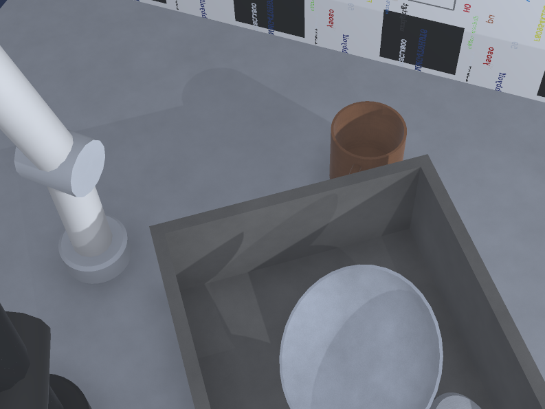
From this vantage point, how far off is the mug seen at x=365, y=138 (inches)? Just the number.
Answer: 40.5
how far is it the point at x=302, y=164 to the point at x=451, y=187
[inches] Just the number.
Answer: 7.2
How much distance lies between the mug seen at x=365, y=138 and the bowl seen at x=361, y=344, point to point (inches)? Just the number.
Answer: 12.2
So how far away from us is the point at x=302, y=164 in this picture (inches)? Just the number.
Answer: 40.7
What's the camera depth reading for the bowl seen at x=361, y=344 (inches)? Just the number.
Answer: 31.8
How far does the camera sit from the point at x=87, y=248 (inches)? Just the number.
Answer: 35.9
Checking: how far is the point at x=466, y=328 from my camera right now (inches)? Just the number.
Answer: 34.1
